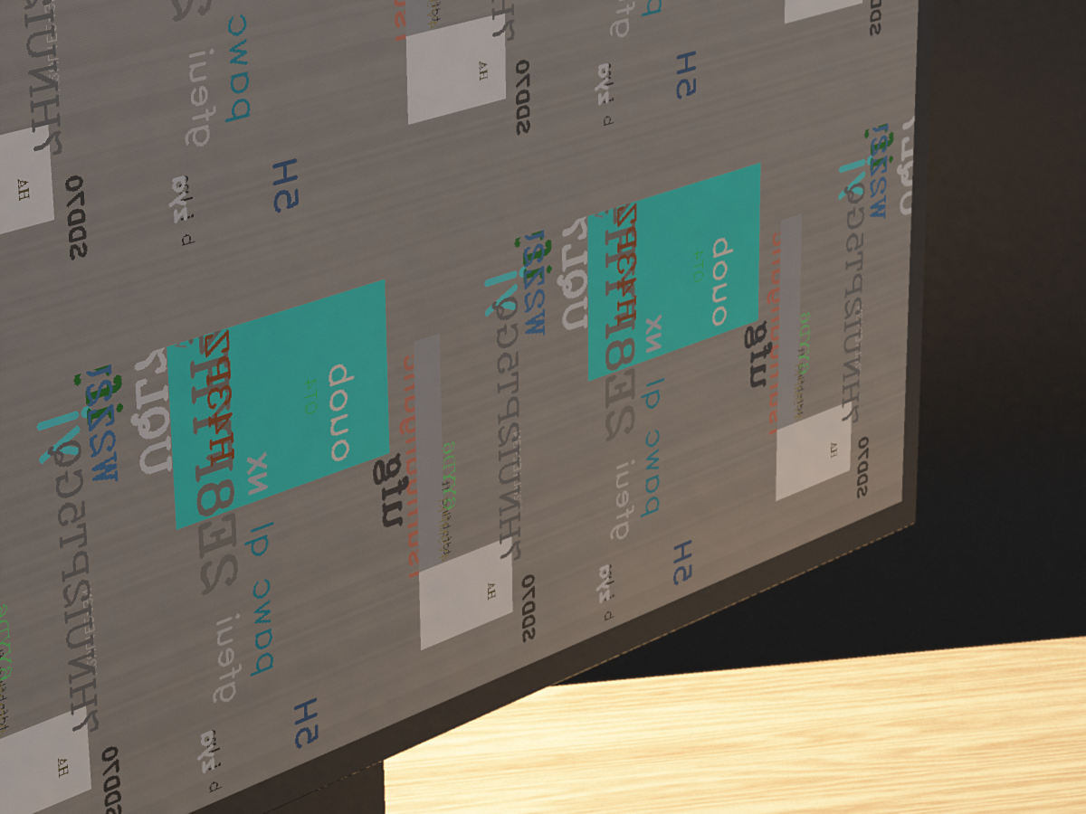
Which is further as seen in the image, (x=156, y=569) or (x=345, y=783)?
(x=345, y=783)

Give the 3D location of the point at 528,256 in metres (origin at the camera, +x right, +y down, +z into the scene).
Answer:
(-0.004, -0.046, 0.967)

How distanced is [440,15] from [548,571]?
0.629 ft

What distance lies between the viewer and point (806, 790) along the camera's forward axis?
124.4cm

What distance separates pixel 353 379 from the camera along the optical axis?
926mm

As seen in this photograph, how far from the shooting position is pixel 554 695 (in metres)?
1.33

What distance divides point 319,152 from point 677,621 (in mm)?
246

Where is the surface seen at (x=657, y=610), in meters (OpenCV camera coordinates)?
(0.038, 0.067, 1.054)

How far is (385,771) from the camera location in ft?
4.14

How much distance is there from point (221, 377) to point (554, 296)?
0.436 ft

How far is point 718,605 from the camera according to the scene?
42.41 inches

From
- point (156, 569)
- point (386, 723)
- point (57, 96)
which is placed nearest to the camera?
point (57, 96)

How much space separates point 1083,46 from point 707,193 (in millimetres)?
562

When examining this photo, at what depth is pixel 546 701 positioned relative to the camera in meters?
1.32

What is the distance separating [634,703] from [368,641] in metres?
0.38

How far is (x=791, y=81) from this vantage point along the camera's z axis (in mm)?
1037

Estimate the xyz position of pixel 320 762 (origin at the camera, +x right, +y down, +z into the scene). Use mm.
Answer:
(-67, 107, 956)

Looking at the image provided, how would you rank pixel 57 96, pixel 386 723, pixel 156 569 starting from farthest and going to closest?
1. pixel 386 723
2. pixel 156 569
3. pixel 57 96

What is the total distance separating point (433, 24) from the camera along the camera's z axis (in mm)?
914

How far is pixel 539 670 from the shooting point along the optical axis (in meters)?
1.02

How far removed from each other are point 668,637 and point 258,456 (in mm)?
714

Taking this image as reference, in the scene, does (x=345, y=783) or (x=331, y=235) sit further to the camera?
(x=345, y=783)

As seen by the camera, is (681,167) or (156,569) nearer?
(156,569)
